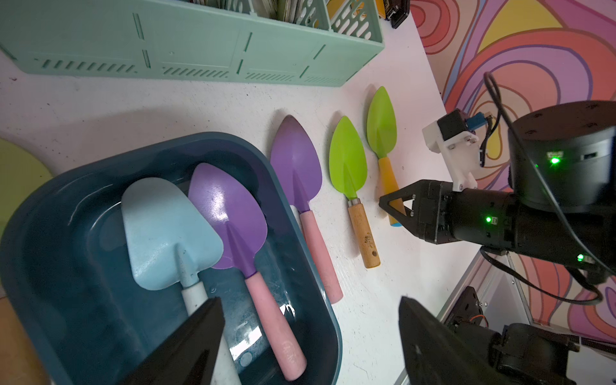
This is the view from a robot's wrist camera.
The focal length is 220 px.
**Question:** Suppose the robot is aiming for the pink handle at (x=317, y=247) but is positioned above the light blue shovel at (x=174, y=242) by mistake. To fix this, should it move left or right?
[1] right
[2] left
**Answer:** 1

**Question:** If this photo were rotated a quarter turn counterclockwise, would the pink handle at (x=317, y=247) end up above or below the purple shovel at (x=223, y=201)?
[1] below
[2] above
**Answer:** 2

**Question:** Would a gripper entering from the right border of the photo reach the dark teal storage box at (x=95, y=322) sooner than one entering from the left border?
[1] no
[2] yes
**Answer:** 1

